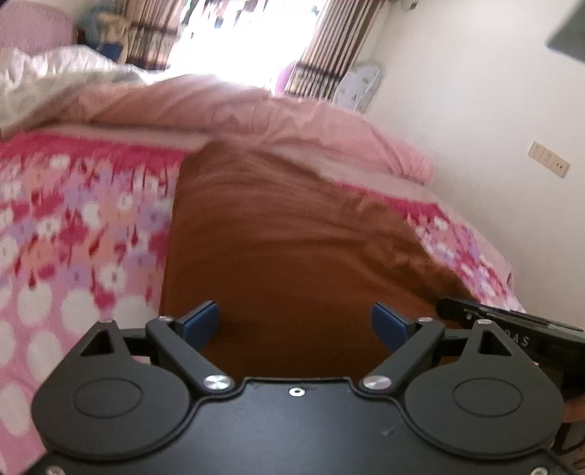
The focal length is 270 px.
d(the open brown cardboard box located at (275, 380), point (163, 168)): open brown cardboard box not visible
Euclidean distance the white wall located at (475, 110) to point (320, 78): 146 centimeters
point (268, 222) depth value: 21 centimeters
point (309, 145) depth: 83 centimeters
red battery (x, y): not in frame
